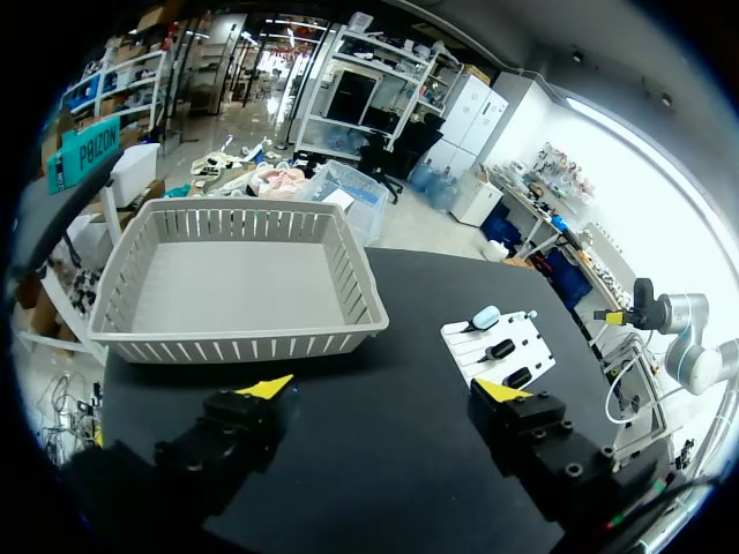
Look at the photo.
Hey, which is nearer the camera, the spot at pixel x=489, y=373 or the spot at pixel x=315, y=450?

The spot at pixel x=315, y=450

